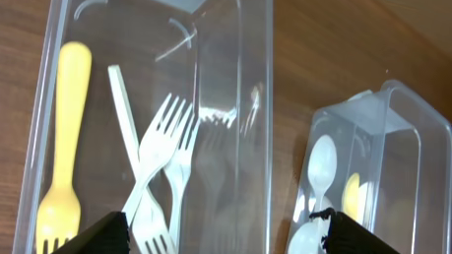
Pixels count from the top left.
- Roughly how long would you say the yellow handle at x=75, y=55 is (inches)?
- 4.0 in
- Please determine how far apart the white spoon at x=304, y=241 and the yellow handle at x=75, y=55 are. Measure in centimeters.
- 27.3 cm
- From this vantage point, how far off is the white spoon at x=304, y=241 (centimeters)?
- 32.5 cm
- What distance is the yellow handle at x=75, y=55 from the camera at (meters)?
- 0.230 m
